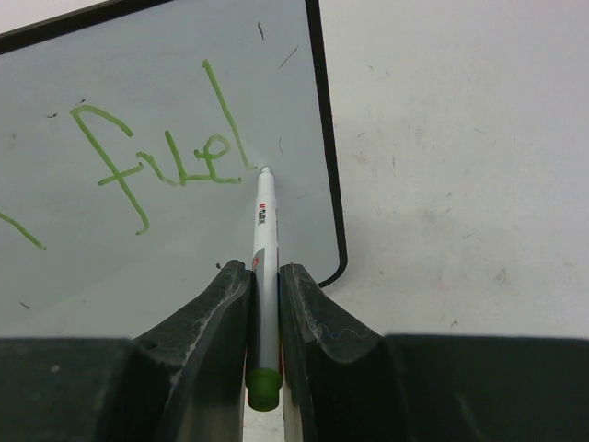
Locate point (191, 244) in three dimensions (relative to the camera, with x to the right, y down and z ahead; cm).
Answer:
(-5.8, 1.3, 22.3)

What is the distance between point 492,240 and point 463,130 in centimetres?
10.7

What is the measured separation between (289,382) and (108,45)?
0.444 ft

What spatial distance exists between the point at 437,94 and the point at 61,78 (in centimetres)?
33.7

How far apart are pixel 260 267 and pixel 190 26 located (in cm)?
9.7

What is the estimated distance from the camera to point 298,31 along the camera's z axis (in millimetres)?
169

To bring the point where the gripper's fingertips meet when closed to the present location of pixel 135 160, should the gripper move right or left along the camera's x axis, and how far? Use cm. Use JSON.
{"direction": "left", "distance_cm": 6.1}

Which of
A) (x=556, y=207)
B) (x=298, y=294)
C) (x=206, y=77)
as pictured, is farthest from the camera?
(x=556, y=207)

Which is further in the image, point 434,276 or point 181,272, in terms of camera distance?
point 434,276

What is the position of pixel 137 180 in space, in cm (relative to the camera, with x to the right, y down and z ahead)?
(-7.5, -1.9, 18.6)

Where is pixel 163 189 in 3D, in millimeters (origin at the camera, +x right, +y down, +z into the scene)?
(-65, -16, 194)

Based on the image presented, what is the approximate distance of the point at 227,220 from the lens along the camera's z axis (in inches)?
8.68

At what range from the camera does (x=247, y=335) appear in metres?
0.110

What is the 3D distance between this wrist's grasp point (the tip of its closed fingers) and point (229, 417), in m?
0.073

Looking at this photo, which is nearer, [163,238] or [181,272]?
[163,238]

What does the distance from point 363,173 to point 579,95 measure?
223 millimetres

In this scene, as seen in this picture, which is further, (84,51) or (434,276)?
(434,276)

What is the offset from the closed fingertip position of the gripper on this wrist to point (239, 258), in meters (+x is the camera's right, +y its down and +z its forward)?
(-0.022, 0.005, 0.094)

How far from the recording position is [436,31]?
16.53 inches

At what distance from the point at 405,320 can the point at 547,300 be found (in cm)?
10.9

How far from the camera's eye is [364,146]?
36.5cm

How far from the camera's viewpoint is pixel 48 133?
157 mm

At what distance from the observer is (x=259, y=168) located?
20.5cm

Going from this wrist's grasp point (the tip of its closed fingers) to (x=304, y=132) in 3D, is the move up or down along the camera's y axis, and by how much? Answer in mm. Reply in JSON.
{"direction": "up", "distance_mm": 63}

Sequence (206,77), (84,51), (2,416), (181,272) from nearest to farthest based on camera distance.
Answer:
1. (2,416)
2. (84,51)
3. (206,77)
4. (181,272)

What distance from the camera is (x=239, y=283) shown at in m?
0.114

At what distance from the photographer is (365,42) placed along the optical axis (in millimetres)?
415
